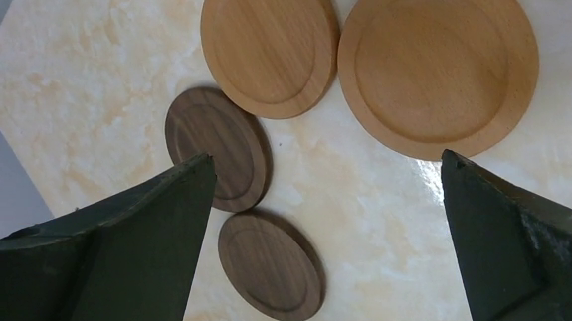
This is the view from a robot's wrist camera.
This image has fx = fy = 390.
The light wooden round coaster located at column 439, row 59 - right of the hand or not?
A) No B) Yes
B
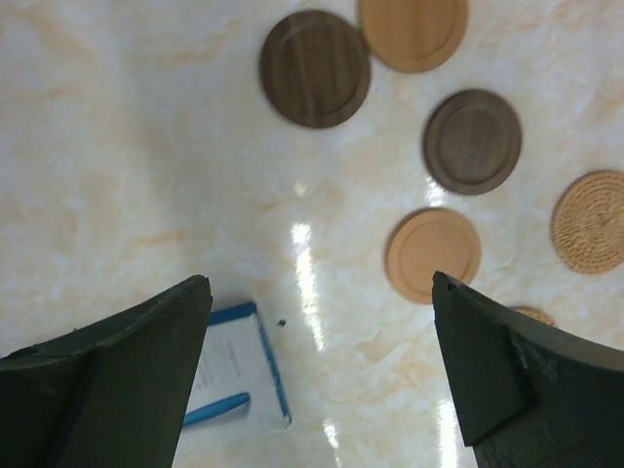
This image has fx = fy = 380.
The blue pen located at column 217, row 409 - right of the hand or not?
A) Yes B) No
B
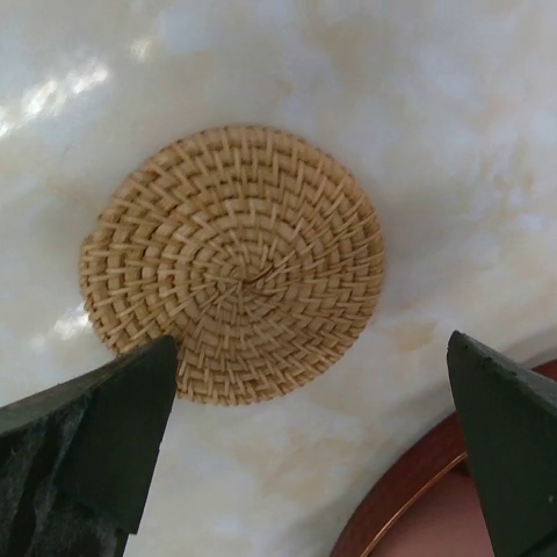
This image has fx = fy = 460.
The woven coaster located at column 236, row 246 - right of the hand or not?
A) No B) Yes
A
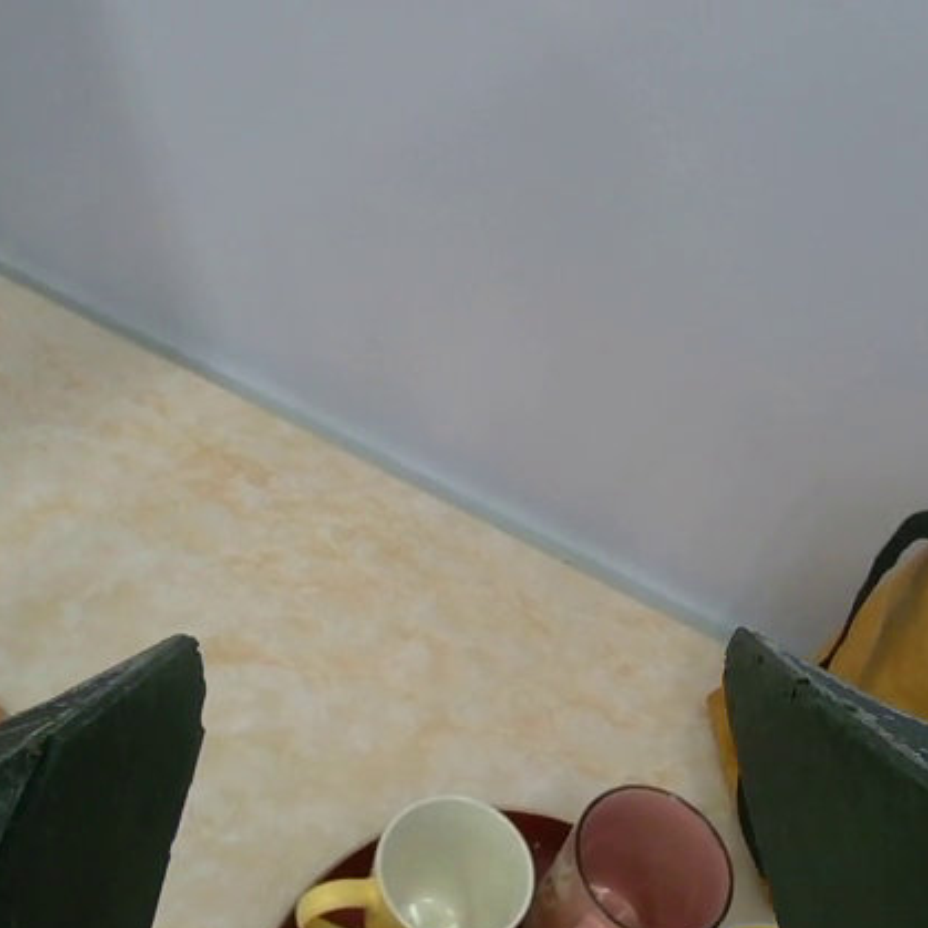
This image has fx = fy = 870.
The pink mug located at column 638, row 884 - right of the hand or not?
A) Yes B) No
A
